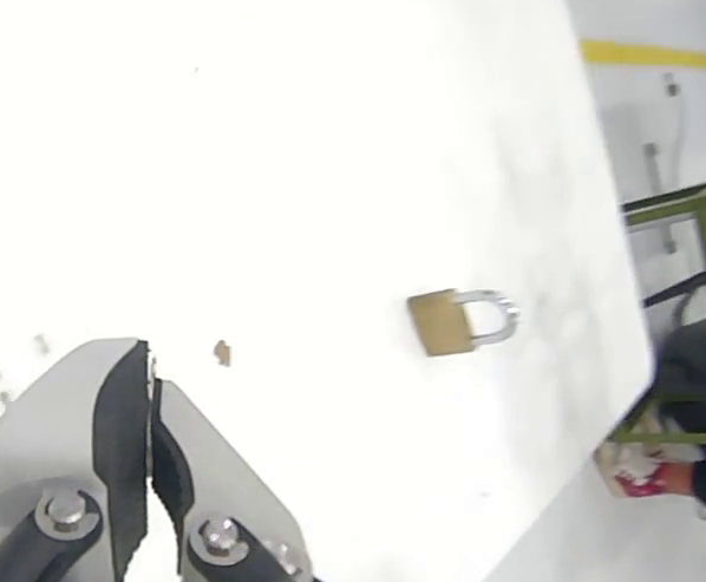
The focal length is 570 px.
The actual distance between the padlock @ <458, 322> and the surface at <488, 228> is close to 133 millimetres.
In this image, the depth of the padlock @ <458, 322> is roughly 411 millimetres.
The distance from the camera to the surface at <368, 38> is 435 millimetres.
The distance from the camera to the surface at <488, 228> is 518 millimetres.
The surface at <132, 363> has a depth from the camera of 111 millimetres.
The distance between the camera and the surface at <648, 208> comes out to 1943 millimetres.
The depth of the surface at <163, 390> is 117 millimetres.
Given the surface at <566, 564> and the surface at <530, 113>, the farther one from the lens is the surface at <566, 564>.
